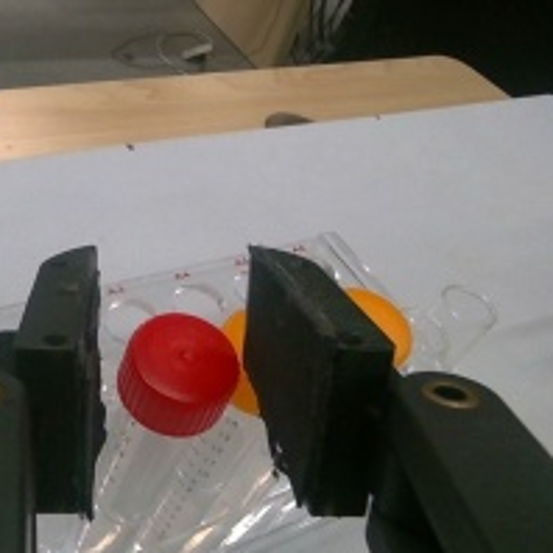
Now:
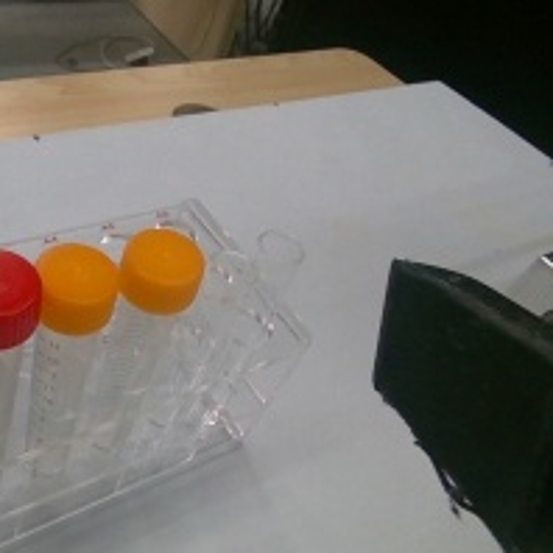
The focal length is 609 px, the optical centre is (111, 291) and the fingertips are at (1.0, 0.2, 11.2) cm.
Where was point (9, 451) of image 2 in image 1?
[139, 533]
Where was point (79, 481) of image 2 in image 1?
[200, 549]
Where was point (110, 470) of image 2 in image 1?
[231, 537]
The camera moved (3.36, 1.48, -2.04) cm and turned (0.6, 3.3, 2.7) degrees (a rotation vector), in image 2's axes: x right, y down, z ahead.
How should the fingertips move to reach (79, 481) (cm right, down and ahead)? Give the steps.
Same point in image 1: (200, 549)
Lens distortion: small
Without the rotation = (200, 549) rotated by (-0.6, -3.3, -2.7) degrees = (177, 551)
Disparity in x = 177 - 79 = 98 px
Pixels from centre = 177 - 111 = 66 px
Depth = (focal length * move right - pixels from centre * move ahead) / disparity = (609 * 3.36 - 66 * (-2.04)) / 98 = (2046.24 - (-134.64)) / 98 = 2180.88 / 98 = 22.3 cm
Right of the camera = (x - centre x) * depth / focal length = (79 - 111) * 22.3 / 609 = -1.2 cm
Down from the camera = (y - centre y) * depth / focal length = (481 - 291) * 22.3 / 609 = 7.0 cm
From the fingertips = (right, down, depth) - fingertips = (-1.2, 7.0, 22.3) - (1.0, 0.2, 11.2) = (-2.2, 6.8, 11.1) cm
Would the fingertips close on that exact spot? no
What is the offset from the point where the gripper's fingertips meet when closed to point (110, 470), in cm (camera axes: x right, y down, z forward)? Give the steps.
Same point in image 1: (231, 537)
Lens distortion: small
Without the rotation = (231, 537) rotated by (-0.6, -3.3, -2.7) degrees = (207, 537)
Disparity in x = 207 - 110 = 97 px
Pixels from centre = 207 - 111 = 96 px
Depth = (focal length * move right - pixels from centre * move ahead) / disparity = (609 * 3.36 - 96 * (-2.04)) / 97 = (2046.24 - (-195.84)) / 97 = 2242.08 / 97 = 23.1 cm
Right of the camera = (x - centre x) * depth / focal length = (110 - 111) * 23.1 / 609 = 0.0 cm
Down from the camera = (y - centre y) * depth / focal length = (470 - 291) * 23.1 / 609 = 6.8 cm
From the fingertips = (right, down, depth) - fingertips = (0.0, 6.8, 23.1) - (1.0, 0.2, 11.2) = (-1.0, 6.6, 11.9) cm
Would the fingertips close on that exact spot? no
